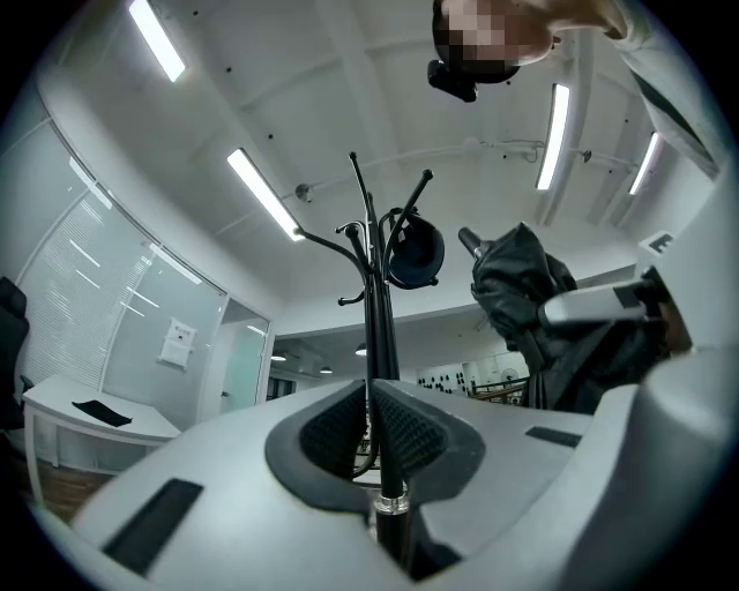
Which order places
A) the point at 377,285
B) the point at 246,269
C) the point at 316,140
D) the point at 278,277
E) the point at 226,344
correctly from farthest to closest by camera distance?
the point at 278,277
the point at 246,269
the point at 226,344
the point at 316,140
the point at 377,285

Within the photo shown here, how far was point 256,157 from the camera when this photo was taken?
1828mm

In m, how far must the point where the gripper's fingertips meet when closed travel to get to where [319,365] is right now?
5.841

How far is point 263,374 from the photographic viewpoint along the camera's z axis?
263.7 cm

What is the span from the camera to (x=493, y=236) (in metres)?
2.824

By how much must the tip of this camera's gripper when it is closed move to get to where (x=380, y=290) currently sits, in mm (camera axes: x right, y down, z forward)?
(12, -61, 226)

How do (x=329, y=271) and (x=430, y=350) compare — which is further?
(x=430, y=350)

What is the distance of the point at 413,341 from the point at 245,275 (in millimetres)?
4354

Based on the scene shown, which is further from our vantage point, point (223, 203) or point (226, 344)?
point (226, 344)

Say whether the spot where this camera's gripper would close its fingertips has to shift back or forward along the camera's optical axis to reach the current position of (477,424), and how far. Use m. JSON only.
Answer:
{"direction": "back", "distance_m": 0.060}

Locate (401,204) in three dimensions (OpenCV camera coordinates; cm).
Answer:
(53.4, -154.1, 277.8)

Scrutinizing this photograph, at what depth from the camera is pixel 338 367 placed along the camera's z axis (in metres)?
5.130

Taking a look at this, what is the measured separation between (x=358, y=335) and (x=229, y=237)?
139.58 inches

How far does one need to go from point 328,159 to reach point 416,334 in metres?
4.386

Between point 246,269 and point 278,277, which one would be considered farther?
point 278,277

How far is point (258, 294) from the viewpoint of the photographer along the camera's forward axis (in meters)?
3.017

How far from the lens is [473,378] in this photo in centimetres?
477.8

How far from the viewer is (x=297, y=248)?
2968 millimetres

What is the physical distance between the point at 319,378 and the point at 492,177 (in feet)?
22.267

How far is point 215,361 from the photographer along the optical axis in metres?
2.193

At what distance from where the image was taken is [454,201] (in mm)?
2699

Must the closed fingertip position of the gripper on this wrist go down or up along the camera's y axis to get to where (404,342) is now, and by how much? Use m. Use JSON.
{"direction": "down", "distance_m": 1.290}

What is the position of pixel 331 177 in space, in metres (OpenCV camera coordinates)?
(-0.579, -1.784, 2.326)

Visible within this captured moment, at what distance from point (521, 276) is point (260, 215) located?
3098 mm

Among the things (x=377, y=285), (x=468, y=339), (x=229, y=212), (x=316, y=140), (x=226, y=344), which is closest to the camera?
(x=377, y=285)

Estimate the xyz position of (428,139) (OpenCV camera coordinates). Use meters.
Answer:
(0.839, -2.223, 1.930)

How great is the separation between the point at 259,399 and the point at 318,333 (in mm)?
1570
